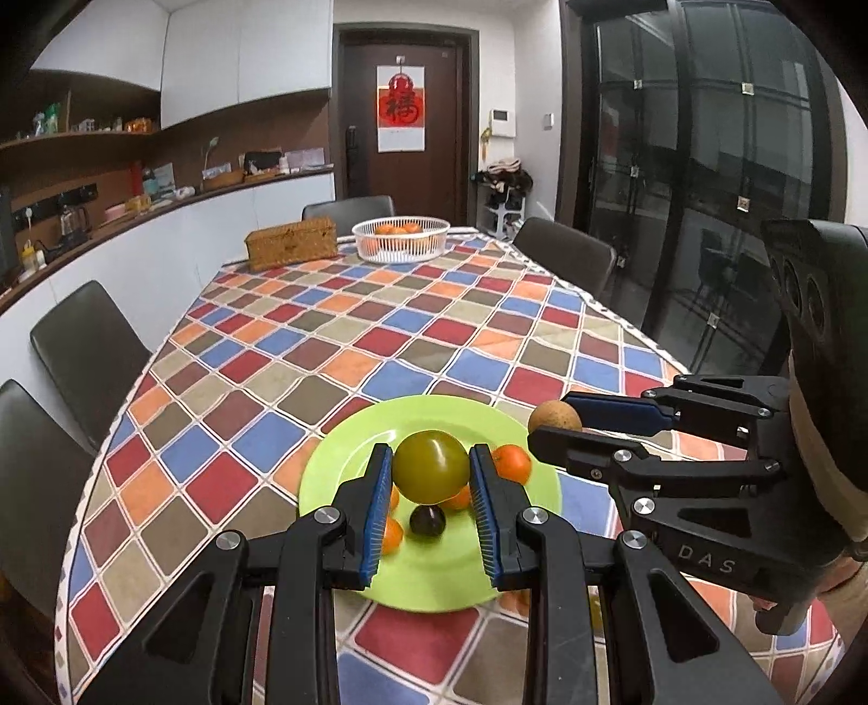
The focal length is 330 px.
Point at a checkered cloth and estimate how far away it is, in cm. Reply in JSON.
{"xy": [275, 356], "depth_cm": 45.4}
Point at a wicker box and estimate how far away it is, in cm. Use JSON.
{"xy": [305, 241], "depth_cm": 79.8}
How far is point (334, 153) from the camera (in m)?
1.678
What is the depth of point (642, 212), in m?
1.256
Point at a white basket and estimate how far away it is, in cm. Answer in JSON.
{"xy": [423, 245], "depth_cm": 80.6}
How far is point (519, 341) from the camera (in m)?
0.482
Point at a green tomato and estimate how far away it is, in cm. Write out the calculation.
Pixel: (429, 463)
Opposite edges: (431, 430), (431, 504)
Apparent size = 504 − 430 = 74 px
Actual size ≈ 2.7 cm
Depth = focal length × actual size / apparent size = 330 × 2.7 / 74 = 12.0 cm
